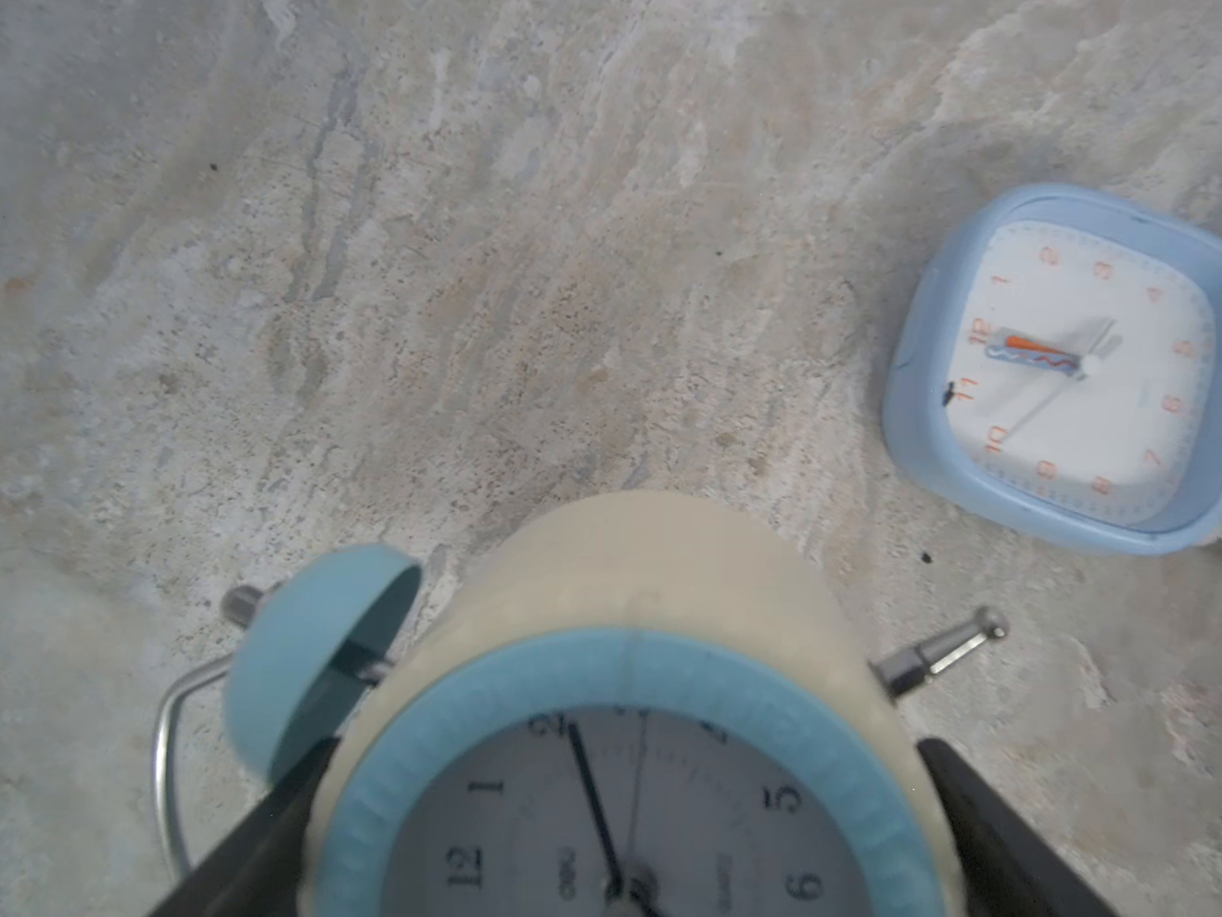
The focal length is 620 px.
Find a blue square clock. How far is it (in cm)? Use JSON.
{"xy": [1086, 344], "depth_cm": 18.2}
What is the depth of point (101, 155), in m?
0.19
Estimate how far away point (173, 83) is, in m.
0.19
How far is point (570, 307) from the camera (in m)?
0.20
